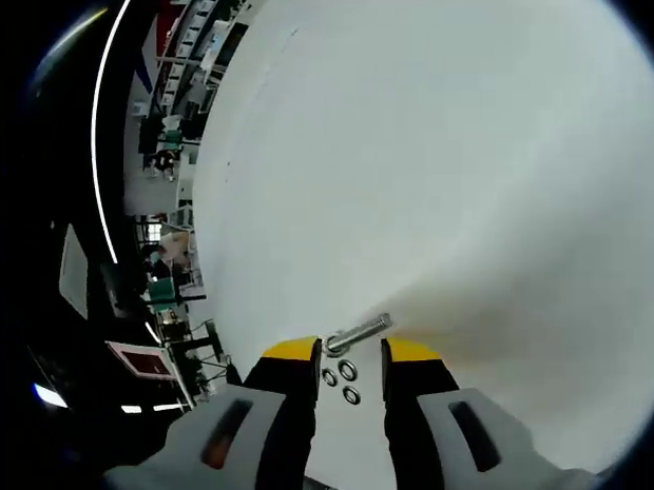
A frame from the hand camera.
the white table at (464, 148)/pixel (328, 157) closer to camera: the white table at (464, 148)
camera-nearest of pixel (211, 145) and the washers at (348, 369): the washers at (348, 369)
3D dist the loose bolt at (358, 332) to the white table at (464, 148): 12.8 cm
